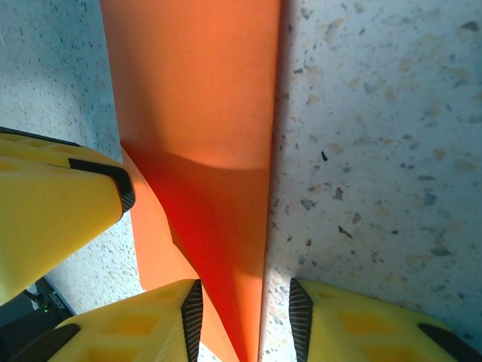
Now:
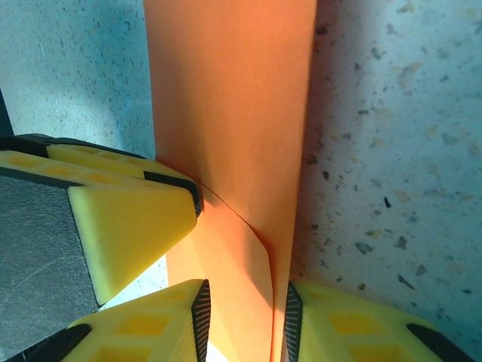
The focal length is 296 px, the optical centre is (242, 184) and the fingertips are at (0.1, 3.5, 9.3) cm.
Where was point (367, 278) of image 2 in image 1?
[312, 234]
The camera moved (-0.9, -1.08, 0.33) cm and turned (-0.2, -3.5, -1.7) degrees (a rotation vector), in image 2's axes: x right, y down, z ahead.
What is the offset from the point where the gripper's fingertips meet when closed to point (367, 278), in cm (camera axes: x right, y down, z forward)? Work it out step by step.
In image 1: (312, 234)
Lens distortion: small
With the camera's turn undone = (312, 234) rotated by (0.2, 3.5, 1.7) degrees = (330, 236)
Shift in y = 236 − 278 = -42 px
Pixels from centre = 236 − 184 = 52 px
Depth = (focal length × move down − pixels from centre × move ahead) ÷ shift = (296 × (-1.08) − 52 × 0.33) ÷ (-42) = (-319.68 − 17.16) ÷ (-42) = -336.84 ÷ (-42) = 8.0 cm
Right of the camera = (x − centre x) × depth ÷ focal length = (367 − 242) × 8.0 ÷ 296 = 3.4 cm
Down from the camera = (y − centre y) × depth ÷ focal length = (278 − 184) × 8.0 ÷ 296 = 2.5 cm
From the fingertips = (right, down, depth) − fingertips = (3.4, 2.5, 8.0) − (0.1, 3.5, 9.3) = (3.3, -1.0, -1.3) cm
If I closed now, would that point be between the fingertips? maybe
